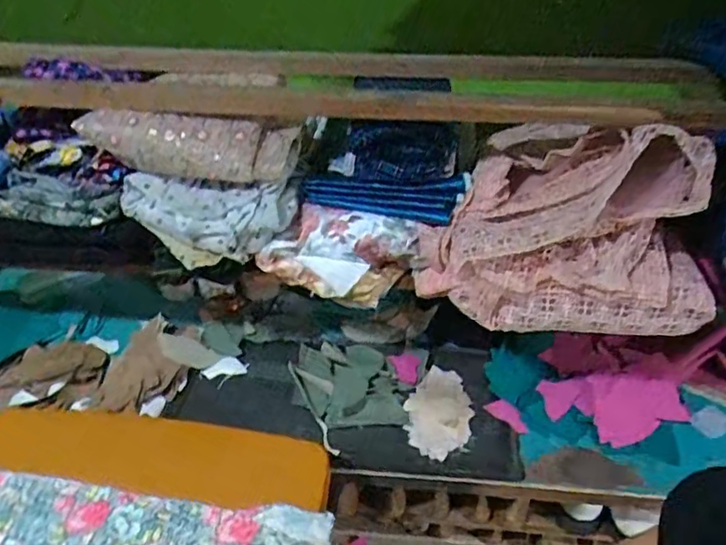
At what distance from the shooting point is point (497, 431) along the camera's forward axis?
869mm

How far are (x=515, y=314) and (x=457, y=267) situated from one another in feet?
0.314

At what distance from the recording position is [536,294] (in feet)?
2.201

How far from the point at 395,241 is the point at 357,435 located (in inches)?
12.34

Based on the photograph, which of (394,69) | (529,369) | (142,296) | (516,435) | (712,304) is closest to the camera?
(712,304)

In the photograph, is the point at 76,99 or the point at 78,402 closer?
the point at 76,99

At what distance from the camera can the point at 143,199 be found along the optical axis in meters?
0.713

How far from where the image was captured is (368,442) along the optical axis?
2.765ft

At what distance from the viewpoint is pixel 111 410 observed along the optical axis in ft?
2.958

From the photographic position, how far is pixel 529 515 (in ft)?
3.213

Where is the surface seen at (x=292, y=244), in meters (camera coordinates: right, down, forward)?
(-0.086, -0.034, 0.720)

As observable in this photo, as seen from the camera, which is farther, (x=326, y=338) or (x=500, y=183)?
(x=326, y=338)

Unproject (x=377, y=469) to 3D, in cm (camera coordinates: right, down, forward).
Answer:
(2.0, 27.7, 83.1)

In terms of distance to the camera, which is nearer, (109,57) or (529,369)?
(109,57)

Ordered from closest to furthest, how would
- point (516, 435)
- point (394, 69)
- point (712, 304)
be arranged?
point (712, 304) < point (394, 69) < point (516, 435)

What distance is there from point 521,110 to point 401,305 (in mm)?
550

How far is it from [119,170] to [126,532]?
17.12 inches

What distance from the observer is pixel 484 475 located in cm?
82.3

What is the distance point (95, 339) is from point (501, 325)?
2.412 ft

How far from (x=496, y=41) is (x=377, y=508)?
0.777m

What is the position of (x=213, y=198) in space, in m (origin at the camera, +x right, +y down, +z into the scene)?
(-0.179, -0.089, 0.708)

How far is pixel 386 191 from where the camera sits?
71.4cm

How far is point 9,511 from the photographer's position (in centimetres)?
67.7
